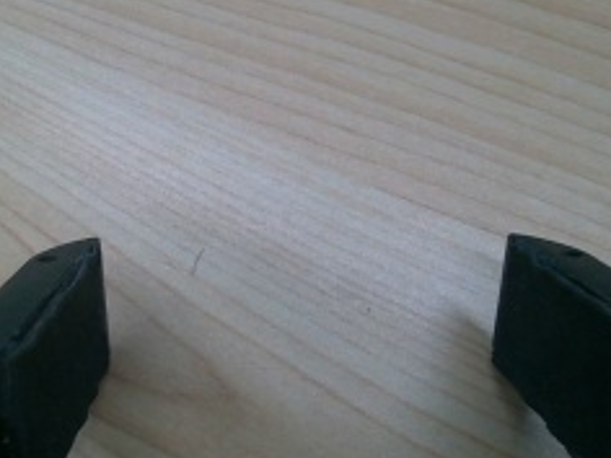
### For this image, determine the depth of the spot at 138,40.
Depth: 152 millimetres.

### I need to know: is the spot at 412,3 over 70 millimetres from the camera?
Yes.

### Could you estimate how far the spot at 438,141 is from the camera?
Looks like 144 millimetres.

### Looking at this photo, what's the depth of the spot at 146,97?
Estimated at 143 millimetres.

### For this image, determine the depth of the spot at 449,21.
The spot at 449,21 sits about 164 millimetres away.

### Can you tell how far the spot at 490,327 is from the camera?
Around 123 millimetres.

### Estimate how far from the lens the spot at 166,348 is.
Roughly 114 millimetres from the viewpoint.

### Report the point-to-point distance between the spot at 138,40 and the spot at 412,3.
Roughly 80 millimetres.

